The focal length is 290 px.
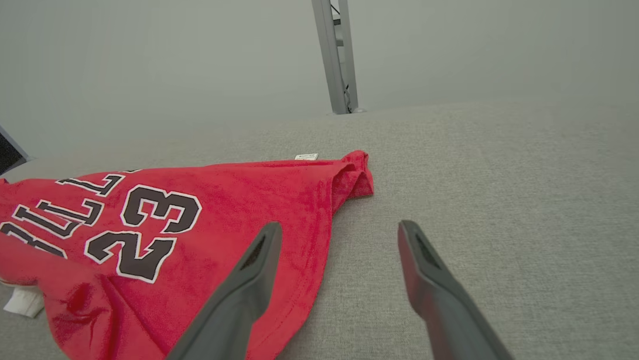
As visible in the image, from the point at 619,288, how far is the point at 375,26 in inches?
23.15

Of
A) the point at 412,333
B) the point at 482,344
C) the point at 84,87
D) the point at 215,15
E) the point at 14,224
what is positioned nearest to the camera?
the point at 482,344

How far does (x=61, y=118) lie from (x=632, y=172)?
1150 millimetres

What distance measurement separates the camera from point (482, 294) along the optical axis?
17.0 centimetres

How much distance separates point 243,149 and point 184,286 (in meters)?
0.20

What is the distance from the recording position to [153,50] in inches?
26.78

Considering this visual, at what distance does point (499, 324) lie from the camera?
15.5cm

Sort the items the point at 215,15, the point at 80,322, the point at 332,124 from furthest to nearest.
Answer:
1. the point at 215,15
2. the point at 332,124
3. the point at 80,322

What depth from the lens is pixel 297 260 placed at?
204 mm

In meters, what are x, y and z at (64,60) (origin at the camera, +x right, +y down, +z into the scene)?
(-0.603, -0.282, 0.714)

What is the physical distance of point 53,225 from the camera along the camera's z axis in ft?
0.82

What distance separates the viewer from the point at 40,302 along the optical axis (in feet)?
0.78

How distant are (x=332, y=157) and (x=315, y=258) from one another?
0.14 m

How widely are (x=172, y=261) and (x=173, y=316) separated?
49mm

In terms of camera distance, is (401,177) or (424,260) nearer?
(424,260)

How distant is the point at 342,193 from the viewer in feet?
0.76

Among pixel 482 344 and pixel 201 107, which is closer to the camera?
pixel 482 344

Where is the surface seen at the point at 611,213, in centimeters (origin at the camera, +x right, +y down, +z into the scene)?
(22.0, 2.4, 19.8)

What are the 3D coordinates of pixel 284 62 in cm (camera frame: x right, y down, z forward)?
(-7.7, -25.7, 66.2)

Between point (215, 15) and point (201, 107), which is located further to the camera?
point (201, 107)

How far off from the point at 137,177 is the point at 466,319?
310 mm

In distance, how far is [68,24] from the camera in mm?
662

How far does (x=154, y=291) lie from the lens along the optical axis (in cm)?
21.3
